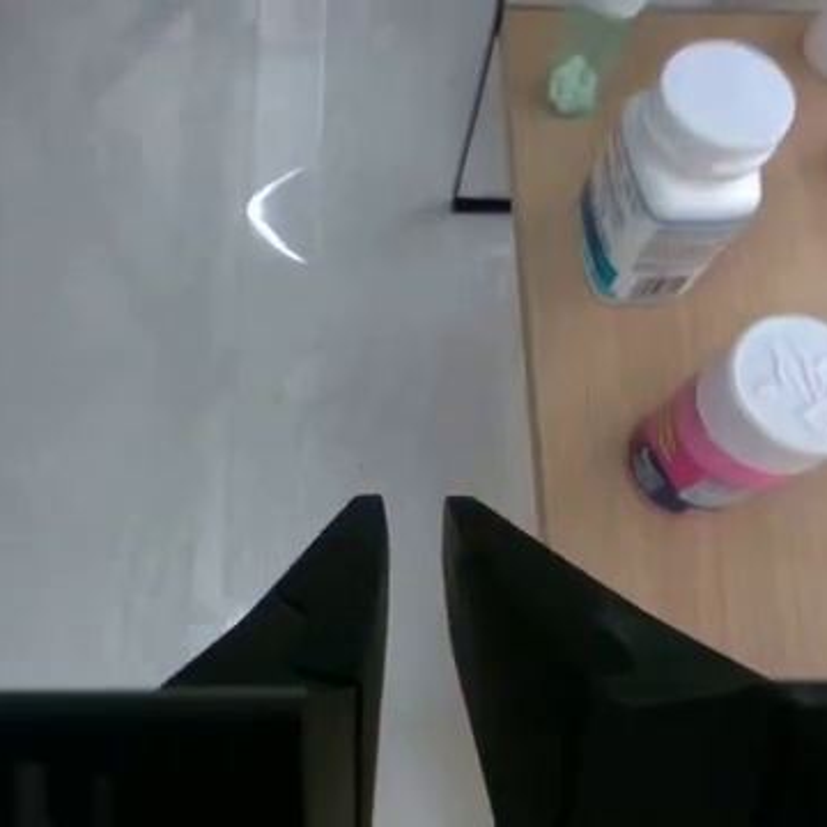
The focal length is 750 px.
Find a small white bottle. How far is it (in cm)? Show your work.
Position in the image: (671, 194)
Opposite edges: (617, 302), (748, 46)
Size in the image = sqrt((748 - 617)^2 + (302 - 46)^2) = 288 px
Real size ≈ 8.9 cm
Distance from the camera = focal length * real size / size in the image = 750 * 8.9 / 288 = 23.2 cm
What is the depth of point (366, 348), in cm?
43.4
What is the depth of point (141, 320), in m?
0.438
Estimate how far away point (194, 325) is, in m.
0.438
